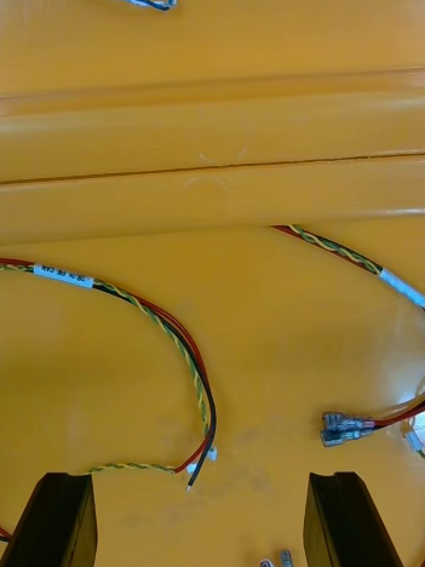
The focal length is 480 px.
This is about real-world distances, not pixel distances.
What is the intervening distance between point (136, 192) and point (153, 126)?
1.6cm

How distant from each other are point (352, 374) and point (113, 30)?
0.164 metres

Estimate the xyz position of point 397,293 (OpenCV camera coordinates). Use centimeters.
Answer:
(7.5, 0.4, 19.5)

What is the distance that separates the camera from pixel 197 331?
0.649 ft

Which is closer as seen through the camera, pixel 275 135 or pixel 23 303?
pixel 275 135

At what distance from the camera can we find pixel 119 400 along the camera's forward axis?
8.23 inches

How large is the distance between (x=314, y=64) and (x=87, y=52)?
3.06 inches

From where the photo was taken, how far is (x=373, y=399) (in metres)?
0.214

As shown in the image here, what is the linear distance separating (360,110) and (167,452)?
0.561 ft

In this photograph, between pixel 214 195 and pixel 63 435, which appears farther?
pixel 63 435

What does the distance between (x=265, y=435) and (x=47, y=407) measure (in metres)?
0.097

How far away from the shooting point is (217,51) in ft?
0.519

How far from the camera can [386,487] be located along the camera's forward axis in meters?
0.233

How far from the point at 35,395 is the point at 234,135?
0.152 metres

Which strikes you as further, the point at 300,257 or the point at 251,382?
the point at 251,382

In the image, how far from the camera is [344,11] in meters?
0.154

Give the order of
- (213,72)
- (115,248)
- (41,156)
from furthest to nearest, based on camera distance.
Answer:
(115,248) → (213,72) → (41,156)

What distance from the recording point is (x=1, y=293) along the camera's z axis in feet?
0.619

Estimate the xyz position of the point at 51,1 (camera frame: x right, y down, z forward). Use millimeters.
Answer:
(-53, -93, 150)

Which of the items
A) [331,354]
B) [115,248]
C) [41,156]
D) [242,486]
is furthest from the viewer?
[242,486]

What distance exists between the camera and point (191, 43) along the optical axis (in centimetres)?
15.7

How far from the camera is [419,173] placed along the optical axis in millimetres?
113

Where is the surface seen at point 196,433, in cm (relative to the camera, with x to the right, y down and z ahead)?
(-0.7, 6.7, 21.7)
